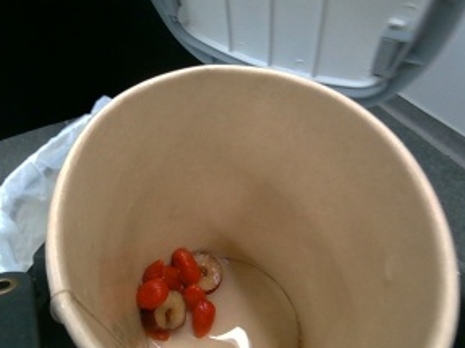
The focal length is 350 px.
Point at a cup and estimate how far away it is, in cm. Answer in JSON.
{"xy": [253, 183], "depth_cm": 13.9}
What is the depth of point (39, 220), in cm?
24.4
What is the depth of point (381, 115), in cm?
158.7
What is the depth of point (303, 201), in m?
0.122
